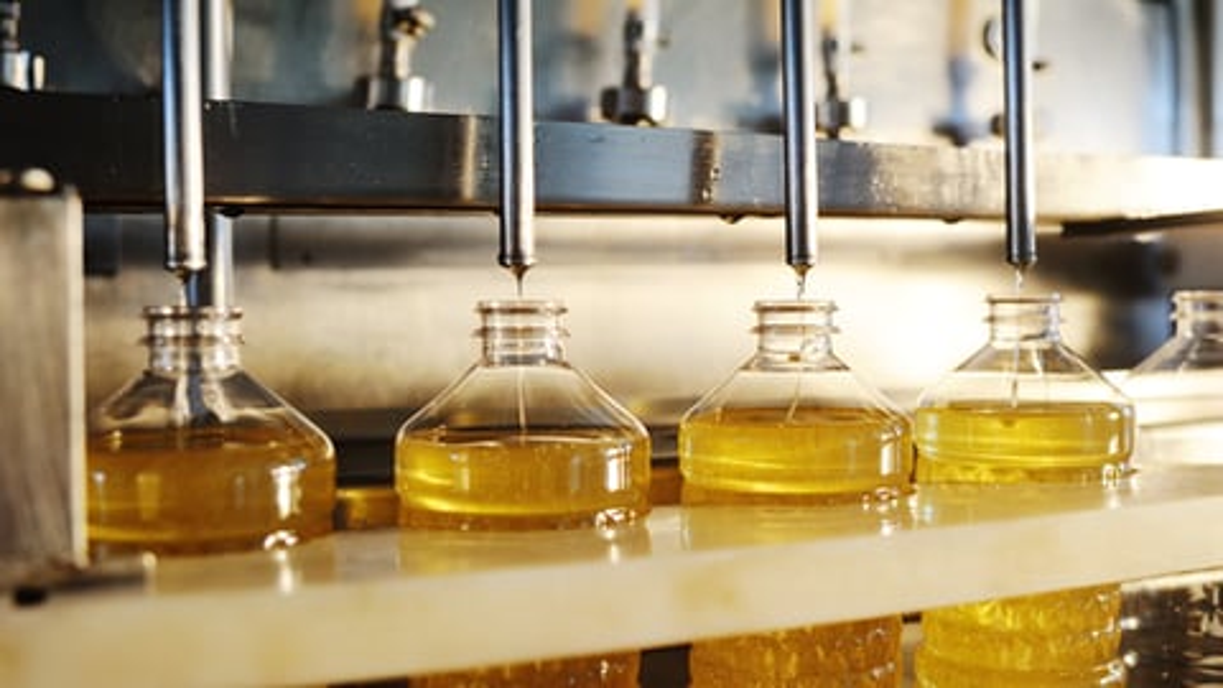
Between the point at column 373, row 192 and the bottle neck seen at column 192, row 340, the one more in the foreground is the bottle neck seen at column 192, row 340.
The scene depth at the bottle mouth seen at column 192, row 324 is 0.766m.
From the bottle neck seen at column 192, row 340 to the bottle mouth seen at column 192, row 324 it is 0.006m.
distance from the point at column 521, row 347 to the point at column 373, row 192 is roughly 0.185m
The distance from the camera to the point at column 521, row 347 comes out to 0.819m.
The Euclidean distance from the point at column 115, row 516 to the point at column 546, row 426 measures 0.161m.
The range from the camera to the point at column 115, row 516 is 0.727m.
